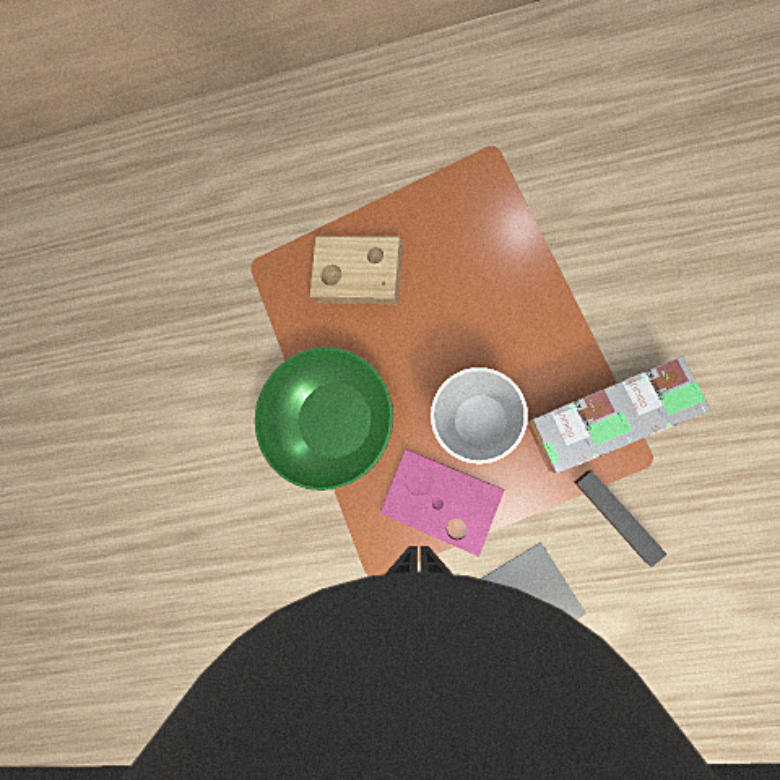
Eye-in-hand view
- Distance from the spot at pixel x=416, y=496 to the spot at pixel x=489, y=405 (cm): 13
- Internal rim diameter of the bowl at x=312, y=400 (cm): 15
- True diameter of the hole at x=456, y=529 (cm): 2
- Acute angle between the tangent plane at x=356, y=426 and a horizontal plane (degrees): 0
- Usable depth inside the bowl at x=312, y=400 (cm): 4
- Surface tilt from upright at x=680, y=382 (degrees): 90
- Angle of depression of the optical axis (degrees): 76
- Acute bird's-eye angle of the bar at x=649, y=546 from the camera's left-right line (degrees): 50
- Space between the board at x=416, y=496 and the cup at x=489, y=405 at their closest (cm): 3
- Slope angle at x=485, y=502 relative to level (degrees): 0
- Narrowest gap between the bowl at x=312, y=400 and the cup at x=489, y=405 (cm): 5
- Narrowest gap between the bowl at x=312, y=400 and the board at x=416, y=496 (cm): 3
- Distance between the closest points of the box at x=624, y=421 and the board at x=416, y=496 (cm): 5
